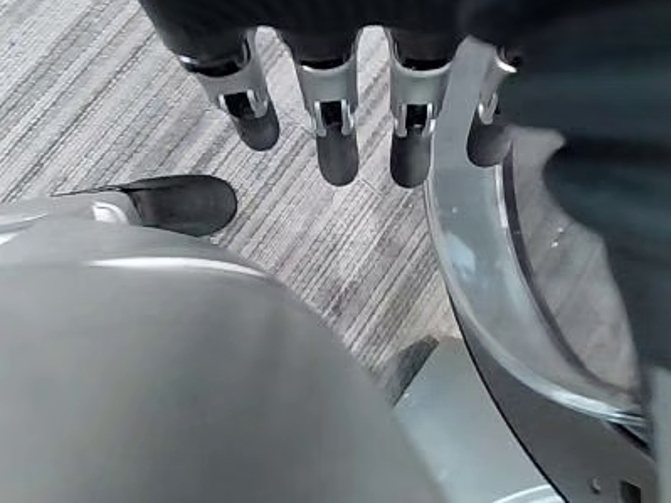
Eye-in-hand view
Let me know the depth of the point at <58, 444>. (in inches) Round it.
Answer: 5 in
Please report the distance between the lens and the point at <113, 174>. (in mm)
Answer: 557 mm
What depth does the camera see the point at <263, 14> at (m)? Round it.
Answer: 0.09 m
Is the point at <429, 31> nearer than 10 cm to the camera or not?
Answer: yes
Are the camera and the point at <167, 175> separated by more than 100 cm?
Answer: no
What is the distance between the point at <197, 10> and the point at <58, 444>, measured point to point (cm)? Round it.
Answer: 10 cm
